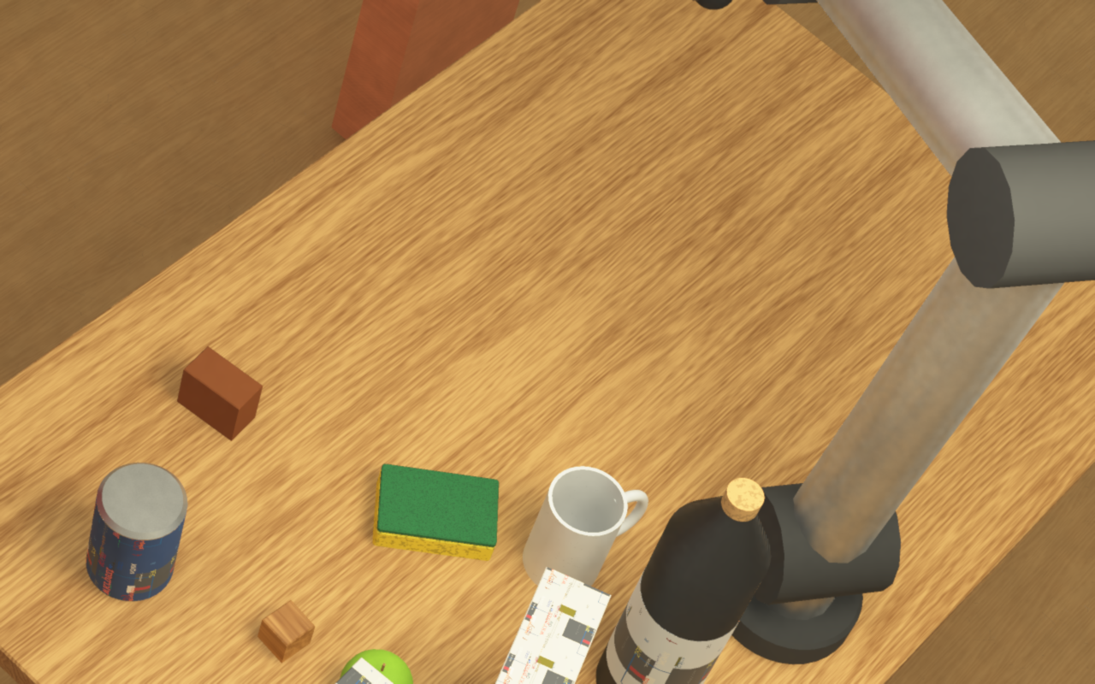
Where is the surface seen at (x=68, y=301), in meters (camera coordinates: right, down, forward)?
(-0.617, -0.052, 3.462)

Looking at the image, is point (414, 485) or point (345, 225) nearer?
point (414, 485)

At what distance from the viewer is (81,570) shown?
7.438 ft

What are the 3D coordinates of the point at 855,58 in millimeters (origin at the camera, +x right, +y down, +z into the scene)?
(461, -425, 4030)

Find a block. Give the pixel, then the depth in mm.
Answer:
(286, 631), 2241 mm

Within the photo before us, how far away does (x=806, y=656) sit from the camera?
7.732ft

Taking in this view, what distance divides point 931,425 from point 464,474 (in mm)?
475

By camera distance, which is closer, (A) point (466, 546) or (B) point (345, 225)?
(A) point (466, 546)

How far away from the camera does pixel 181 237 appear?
11.683 ft

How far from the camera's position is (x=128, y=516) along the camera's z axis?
2.18 metres

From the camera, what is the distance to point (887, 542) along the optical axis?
7.504 ft

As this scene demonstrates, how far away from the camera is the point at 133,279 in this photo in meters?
3.50

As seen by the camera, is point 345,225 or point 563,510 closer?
point 563,510

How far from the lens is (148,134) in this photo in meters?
3.65

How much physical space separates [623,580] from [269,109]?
1510 millimetres

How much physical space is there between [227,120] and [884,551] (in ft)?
5.42

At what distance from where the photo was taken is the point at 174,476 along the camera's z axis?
2.21 metres

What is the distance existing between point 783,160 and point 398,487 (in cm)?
60.4

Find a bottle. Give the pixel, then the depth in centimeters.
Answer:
(691, 592), 212.5 centimeters
